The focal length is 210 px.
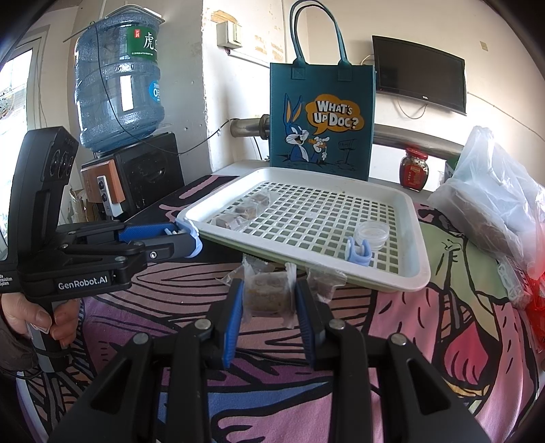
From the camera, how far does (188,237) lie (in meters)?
0.16

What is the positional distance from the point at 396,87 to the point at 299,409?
1.63 metres

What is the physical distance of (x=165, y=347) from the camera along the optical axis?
6.5 cm

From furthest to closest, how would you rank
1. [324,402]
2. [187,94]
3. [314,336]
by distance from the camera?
[187,94]
[324,402]
[314,336]

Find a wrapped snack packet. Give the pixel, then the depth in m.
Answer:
(267, 293), 0.114 m

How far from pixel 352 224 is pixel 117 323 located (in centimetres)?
31.8

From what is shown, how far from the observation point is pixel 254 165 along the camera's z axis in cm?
58.5

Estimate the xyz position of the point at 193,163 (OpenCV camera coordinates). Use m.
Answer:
(-0.229, -0.201, 0.582)

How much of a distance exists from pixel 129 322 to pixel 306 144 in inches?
19.53

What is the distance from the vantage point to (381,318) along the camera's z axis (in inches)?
6.40

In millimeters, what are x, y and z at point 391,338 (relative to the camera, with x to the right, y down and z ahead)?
(47, 42, 62)

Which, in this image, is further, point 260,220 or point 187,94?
point 187,94

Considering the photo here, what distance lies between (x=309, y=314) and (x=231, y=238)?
150mm

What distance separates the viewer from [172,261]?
0.794ft

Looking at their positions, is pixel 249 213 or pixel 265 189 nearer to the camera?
pixel 249 213

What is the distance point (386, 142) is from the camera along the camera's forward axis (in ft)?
1.52

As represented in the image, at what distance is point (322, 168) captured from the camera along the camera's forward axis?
48.3cm

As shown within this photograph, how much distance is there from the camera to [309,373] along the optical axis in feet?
0.42
